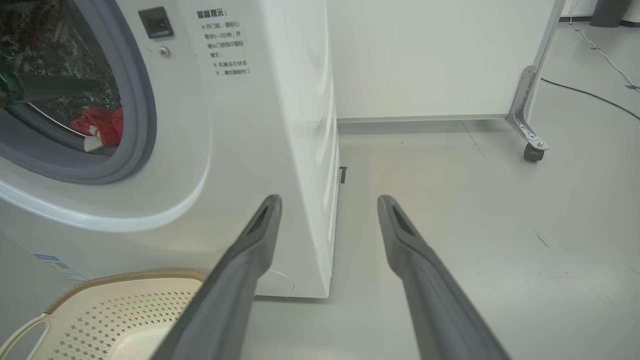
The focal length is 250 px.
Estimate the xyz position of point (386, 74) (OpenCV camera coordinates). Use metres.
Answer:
(0.204, -0.308, 0.734)

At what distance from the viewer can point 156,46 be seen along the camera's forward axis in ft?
0.636

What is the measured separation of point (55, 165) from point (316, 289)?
1.315 ft

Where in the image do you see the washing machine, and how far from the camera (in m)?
(249, 124), 0.213 m

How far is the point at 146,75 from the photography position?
211 mm

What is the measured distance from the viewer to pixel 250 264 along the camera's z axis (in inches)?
2.81

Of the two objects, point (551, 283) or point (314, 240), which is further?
point (551, 283)

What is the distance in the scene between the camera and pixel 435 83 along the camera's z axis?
0.736 metres

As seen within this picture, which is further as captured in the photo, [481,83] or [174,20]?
[481,83]

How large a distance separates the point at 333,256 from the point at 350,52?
0.559 metres

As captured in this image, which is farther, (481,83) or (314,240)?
(481,83)

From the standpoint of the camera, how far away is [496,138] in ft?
2.619

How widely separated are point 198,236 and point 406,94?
704mm

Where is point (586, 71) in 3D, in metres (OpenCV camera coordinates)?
(1.329, -0.526, 1.146)

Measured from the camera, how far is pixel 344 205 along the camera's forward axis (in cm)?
63.2

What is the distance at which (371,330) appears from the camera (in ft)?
1.316

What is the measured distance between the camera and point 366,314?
42.2 centimetres

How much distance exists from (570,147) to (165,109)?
104.6 centimetres
